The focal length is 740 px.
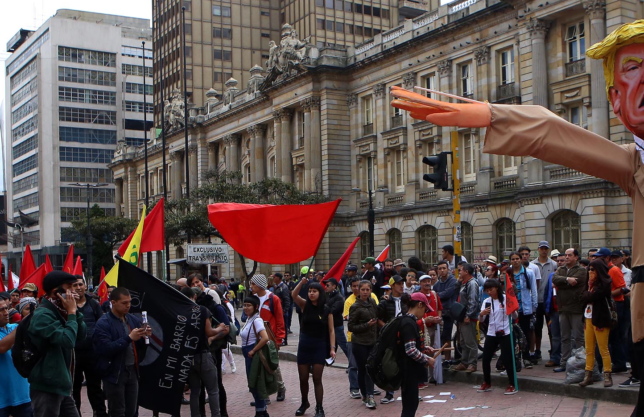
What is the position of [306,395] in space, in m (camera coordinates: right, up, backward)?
(-0.21, -2.62, -10.30)

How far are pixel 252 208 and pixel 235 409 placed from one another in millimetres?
3142

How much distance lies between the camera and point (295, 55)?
46.1 metres

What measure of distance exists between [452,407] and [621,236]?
19.7 metres

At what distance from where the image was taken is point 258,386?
990 centimetres

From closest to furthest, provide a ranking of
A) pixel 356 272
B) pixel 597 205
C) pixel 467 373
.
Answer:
pixel 467 373 < pixel 356 272 < pixel 597 205

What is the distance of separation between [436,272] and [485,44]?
22859 millimetres

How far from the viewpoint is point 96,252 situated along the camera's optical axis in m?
63.0

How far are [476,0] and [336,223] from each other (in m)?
15.7

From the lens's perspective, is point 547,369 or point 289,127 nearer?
point 547,369

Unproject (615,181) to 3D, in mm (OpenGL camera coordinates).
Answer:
(2718, 249, -6665)

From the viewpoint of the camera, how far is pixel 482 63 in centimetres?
3474

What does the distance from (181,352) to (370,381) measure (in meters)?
2.93

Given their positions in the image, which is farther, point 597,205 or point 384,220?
point 384,220

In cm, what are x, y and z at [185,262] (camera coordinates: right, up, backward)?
(-810, -321, -4437)

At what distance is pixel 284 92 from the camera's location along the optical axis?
159 feet

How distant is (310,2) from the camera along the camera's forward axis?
68249 mm

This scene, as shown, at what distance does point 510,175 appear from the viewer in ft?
108

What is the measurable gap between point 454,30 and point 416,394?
31.1 metres

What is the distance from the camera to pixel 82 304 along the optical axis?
9.68 m

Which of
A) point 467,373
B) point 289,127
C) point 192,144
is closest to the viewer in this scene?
point 467,373

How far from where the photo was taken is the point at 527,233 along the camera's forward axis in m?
30.8

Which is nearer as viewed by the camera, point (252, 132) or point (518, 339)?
point (518, 339)
